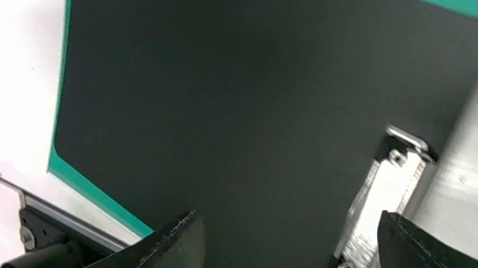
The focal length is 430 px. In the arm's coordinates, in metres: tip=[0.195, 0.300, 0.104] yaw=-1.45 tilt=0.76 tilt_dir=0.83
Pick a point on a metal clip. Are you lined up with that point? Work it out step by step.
Metal clip: pixel (397, 181)
Where the gripper would land if lowered straight down: (393, 150)
Gap right in the picture ≈ 0.003 m
Gap up in the picture ≈ -0.016 m
Picture right, in the arm's axes = (cos(yaw), sin(yaw)) = (cos(-1.45), sin(-1.45)) = (0.121, -0.993)
Picture up, in the arm's axes = (-sin(yaw), cos(yaw)) = (0.993, 0.121)
Move = gap right · picture right + gap up · picture up = 0.003 · (0.121, -0.993) + (-0.016) · (0.993, 0.121) = (-0.016, -0.005) m
Goal = tip + move = (0.195, 0.300) + (-0.016, -0.005) = (0.179, 0.295) m
Length of the move = √((-0.016)² + (-0.005)²) = 0.017 m
Lined up (within 0.02 m)? 0.017 < 0.02, so yes
